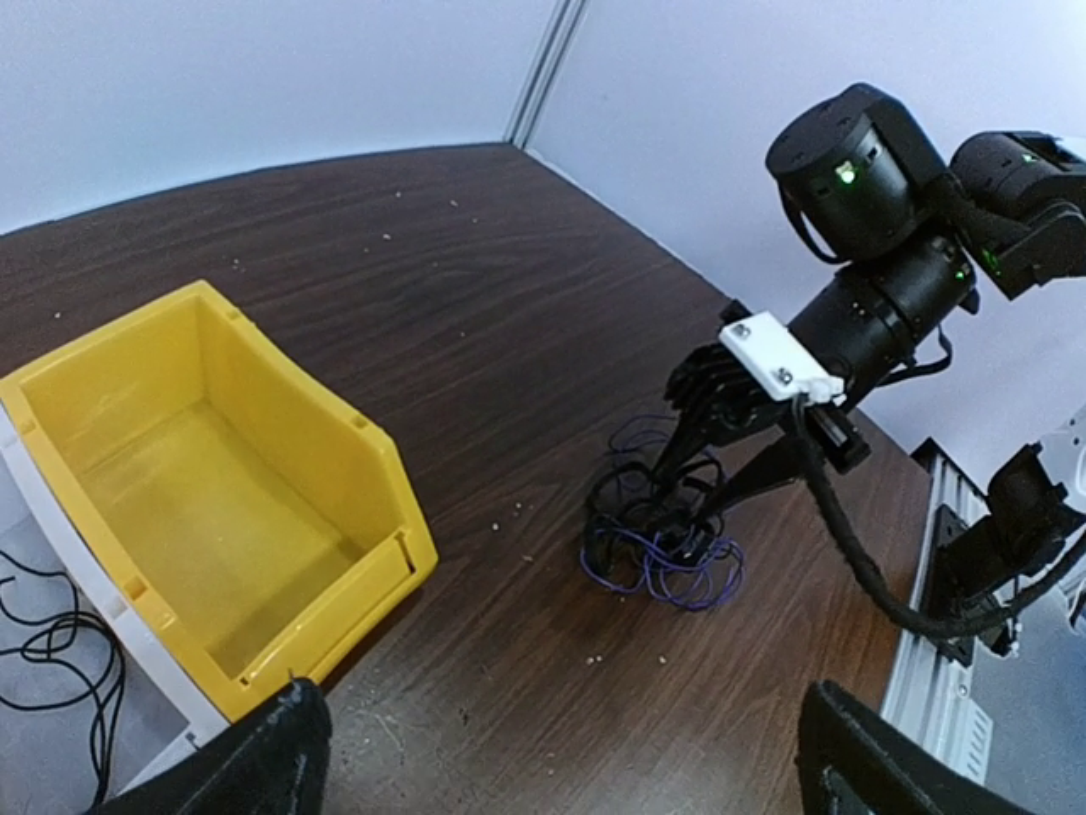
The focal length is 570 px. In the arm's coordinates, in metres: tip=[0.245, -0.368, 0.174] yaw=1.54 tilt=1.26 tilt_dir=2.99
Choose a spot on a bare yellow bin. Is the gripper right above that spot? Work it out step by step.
Bare yellow bin: pixel (235, 496)
Where the gripper would land: (424, 812)
Offset right in the picture ≈ -0.121 m
Offset up in the picture ≈ 0.130 m
Picture right, in the arm's axes = (cos(yaw), sin(yaw)) = (cos(1.54), sin(1.54)) = (0.031, 1.000)
Picture up, in the arm's axes = (-sin(yaw), cos(yaw)) = (-1.000, 0.031)
Move = offset right × picture right + offset up × picture up = -0.121 × (0.031, 1.000) + 0.130 × (-1.000, 0.031) = (-0.134, -0.117) m
Goal = tip + move = (0.245, -0.368) + (-0.134, -0.117) = (0.111, -0.485) m
Length of the move = √((-0.134)² + (-0.117)²) = 0.178 m
Lined up (within 0.02 m)? 0.178 ≥ 0.02, so no
